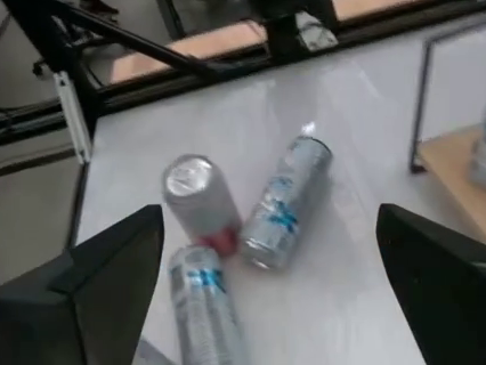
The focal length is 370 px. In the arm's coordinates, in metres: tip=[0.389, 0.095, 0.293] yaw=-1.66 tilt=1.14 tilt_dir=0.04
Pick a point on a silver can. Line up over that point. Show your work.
Silver can: pixel (197, 196)
Spot straight below the gripper: below the picture
Offset right in the picture ≈ -0.100 m
Offset up in the picture ≈ 0.162 m
Picture right, in the arm's axes = (cos(yaw), sin(yaw)) = (cos(-1.66), sin(-1.66)) = (-0.089, -0.996)
Picture up, in the arm's axes = (-sin(yaw), cos(yaw)) = (0.996, -0.089)
Move = offset right × picture right + offset up × picture up = -0.100 × (-0.089, -0.996) + 0.162 × (0.996, -0.089) = (0.170, 0.085) m
Target = tip + move = (0.389, 0.095) + (0.170, 0.085) = (0.559, 0.180) m
Distance to move = √(0.170² + 0.085²) = 0.190 m
Already lined up (within 0.02 m)? 0.190 ≥ 0.02, so no
